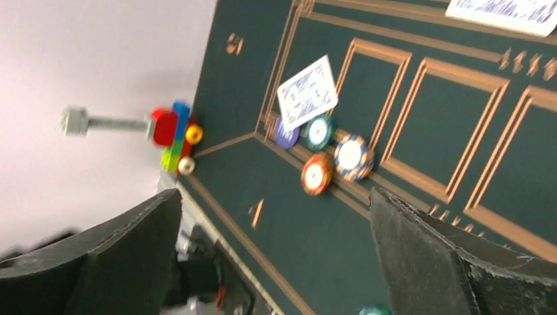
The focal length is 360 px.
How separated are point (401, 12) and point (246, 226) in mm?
358

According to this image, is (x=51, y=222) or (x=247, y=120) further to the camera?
(x=51, y=222)

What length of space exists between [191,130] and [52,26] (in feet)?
0.889

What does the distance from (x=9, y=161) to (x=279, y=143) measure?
486mm

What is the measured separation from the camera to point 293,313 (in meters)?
0.464

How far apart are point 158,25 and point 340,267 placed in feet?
1.719

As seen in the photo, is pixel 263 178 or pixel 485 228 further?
pixel 263 178

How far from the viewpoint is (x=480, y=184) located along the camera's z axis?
0.294 meters

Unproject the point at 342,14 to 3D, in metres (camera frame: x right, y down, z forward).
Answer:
(0.073, -0.164, 0.410)

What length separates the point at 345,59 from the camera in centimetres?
40.5

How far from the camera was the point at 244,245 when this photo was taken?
1.808 feet

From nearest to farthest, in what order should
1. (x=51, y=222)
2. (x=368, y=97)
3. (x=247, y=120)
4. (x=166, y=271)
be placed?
(x=166, y=271), (x=368, y=97), (x=247, y=120), (x=51, y=222)

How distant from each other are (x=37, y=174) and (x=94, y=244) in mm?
689

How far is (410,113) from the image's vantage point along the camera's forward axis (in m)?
0.343

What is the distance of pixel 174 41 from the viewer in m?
0.679

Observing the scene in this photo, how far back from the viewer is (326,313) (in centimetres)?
42.1

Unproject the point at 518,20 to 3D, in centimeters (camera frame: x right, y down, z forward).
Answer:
(18.4, -10.5, 27.3)

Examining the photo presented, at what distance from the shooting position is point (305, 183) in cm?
42.7

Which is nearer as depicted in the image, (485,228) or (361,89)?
(485,228)

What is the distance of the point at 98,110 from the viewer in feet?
2.167

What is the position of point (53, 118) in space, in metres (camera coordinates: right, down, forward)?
(-0.394, -0.068, 0.622)

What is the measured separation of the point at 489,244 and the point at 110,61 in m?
0.675

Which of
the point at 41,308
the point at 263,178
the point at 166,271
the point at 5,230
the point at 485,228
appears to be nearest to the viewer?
the point at 41,308
